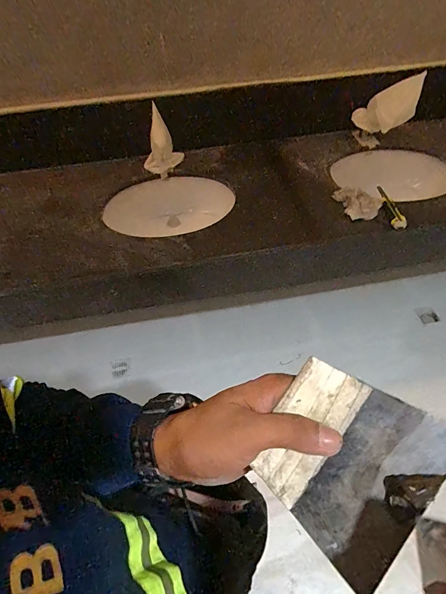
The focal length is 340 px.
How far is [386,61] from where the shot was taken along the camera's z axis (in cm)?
120.1

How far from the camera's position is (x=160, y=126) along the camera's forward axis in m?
1.13

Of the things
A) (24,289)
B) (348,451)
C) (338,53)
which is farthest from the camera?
(338,53)

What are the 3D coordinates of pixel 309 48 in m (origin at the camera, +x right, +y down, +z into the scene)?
(0.266, -0.770, 1.052)

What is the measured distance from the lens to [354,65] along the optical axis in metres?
1.16

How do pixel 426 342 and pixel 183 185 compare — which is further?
pixel 426 342

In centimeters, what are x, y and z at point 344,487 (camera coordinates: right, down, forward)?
(7.6, 11.8, 21.1)

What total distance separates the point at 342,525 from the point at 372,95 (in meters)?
1.47

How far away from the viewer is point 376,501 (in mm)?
203

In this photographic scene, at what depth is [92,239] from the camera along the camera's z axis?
3.190 ft

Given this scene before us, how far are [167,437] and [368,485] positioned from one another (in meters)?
0.13

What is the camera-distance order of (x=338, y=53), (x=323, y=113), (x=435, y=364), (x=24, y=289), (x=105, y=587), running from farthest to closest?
(x=435, y=364)
(x=323, y=113)
(x=338, y=53)
(x=24, y=289)
(x=105, y=587)

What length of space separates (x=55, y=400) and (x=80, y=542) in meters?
0.13

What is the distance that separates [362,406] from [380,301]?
1.92 meters

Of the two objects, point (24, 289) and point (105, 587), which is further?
point (24, 289)

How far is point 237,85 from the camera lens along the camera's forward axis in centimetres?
108.3

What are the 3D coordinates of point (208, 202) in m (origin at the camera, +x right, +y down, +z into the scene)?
(-0.057, -0.368, 1.322)

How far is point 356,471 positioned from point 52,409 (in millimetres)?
276

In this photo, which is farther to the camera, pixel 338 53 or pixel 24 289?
pixel 338 53

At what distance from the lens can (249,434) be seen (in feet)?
0.68

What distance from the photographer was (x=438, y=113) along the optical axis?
139.3cm

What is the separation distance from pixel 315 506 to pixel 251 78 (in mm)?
1172

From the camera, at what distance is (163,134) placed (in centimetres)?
115.3
